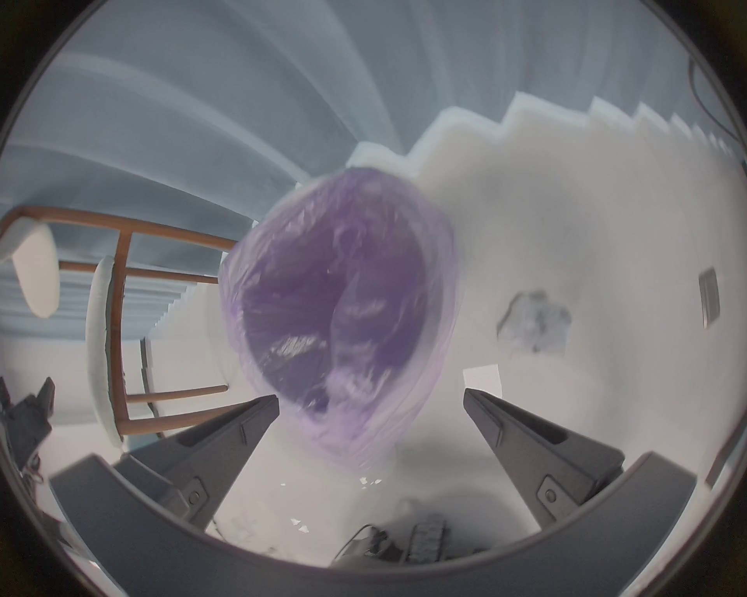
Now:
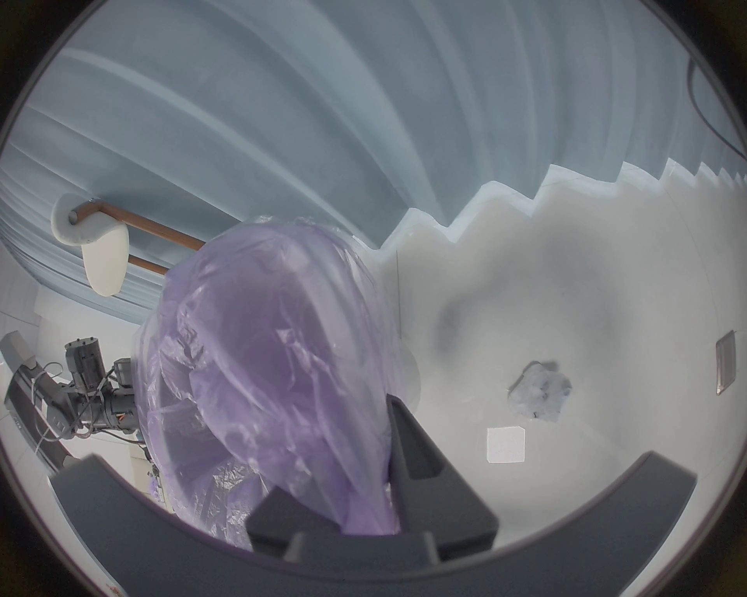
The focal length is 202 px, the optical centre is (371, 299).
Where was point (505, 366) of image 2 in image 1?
[489, 301]
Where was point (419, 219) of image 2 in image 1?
[373, 152]
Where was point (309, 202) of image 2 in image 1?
[241, 147]
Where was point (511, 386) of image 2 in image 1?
[500, 322]
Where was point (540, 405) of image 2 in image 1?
[539, 338]
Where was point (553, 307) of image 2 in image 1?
[533, 232]
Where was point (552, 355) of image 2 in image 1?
[539, 286]
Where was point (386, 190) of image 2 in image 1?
[331, 119]
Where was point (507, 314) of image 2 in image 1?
[484, 244]
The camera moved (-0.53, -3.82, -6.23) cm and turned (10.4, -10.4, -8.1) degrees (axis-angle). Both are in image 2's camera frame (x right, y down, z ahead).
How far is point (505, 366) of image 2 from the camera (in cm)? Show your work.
Same point in image 1: (489, 301)
Lens distortion: too large to triangulate
Depth by eye ≈ 32.4 cm
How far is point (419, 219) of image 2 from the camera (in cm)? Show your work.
Same point in image 1: (373, 152)
Lens distortion: too large to triangulate
Depth by eye ≈ 54.2 cm
